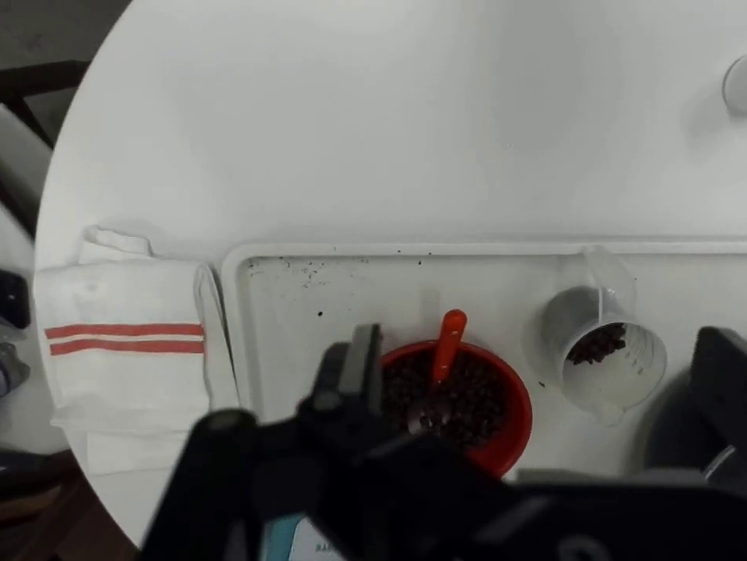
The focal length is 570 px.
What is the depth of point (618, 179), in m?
0.471
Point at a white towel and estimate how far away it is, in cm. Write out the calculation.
Location: (137, 351)
Edge pixels: (119, 233), (153, 468)
Span in pixels = sqrt((153 - 119)**2 + (468 - 233)**2) = 237 px
Real span ~ 20.8 cm
Depth = focal length * real span / span in pixels = 570 * 20.8 / 237 = 50.0 cm
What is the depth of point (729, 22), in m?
0.431
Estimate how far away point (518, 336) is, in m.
0.518
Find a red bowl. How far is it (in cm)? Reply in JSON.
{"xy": [497, 454], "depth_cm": 51.4}
